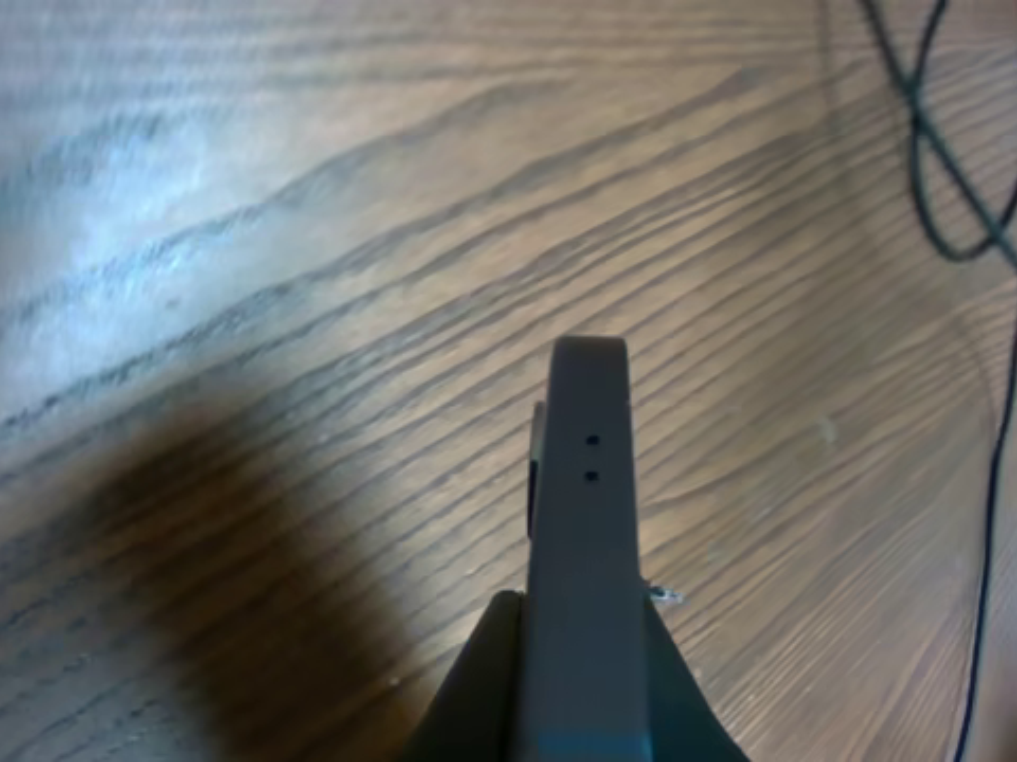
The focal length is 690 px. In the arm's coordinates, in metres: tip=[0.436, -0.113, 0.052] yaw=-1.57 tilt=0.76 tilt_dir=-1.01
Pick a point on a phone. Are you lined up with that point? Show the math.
Phone: pixel (585, 532)
Where the gripper would land if lowered vertically: (344, 522)
Offset right in the image ≈ -0.002 m
Offset up in the image ≈ 0.017 m
Image right, in the arm's axes = (cos(yaw), sin(yaw)) = (cos(-1.57), sin(-1.57)) = (0.001, -1.000)
Image up, in the arm's axes = (-sin(yaw), cos(yaw)) = (1.000, 0.001)
Move = offset right × image right + offset up × image up = -0.002 × (0.001, -1.000) + 0.017 × (1.000, 0.001) = (0.017, 0.002) m
Goal = tip + move = (0.436, -0.113) + (0.017, 0.002) = (0.453, -0.111) m
Length of the move = √(0.017² + 0.002²) = 0.017 m
Lined up (within 0.02 m)? 0.017 < 0.02, so yes
